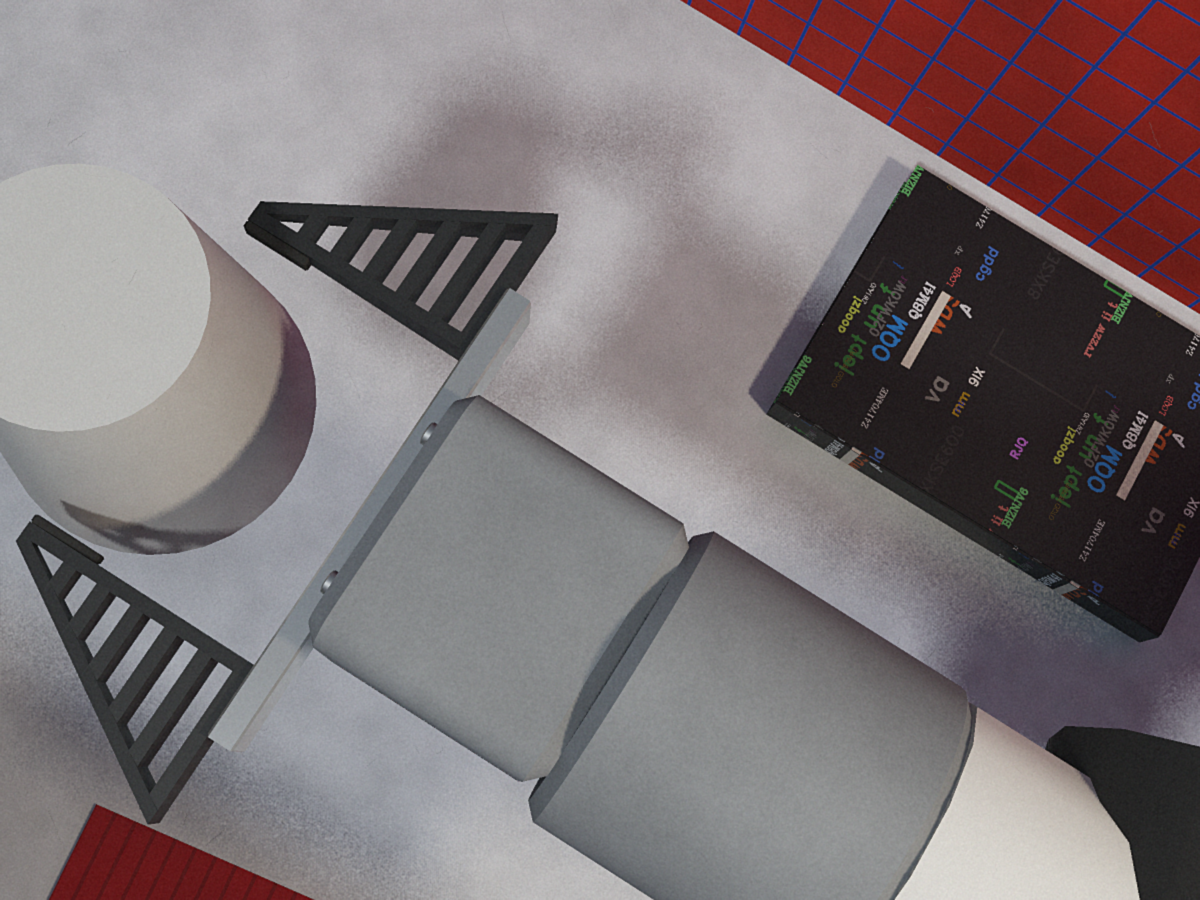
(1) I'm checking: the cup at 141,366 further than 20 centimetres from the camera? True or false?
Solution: true
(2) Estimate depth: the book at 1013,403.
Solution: ~66 centimetres
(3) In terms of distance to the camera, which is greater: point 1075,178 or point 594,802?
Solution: point 1075,178
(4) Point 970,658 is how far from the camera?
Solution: ~65 centimetres
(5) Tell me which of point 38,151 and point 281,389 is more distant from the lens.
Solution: point 38,151
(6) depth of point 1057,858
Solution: ~30 centimetres
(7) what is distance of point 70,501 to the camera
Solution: ~33 centimetres
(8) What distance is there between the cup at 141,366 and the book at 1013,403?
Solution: ~45 centimetres
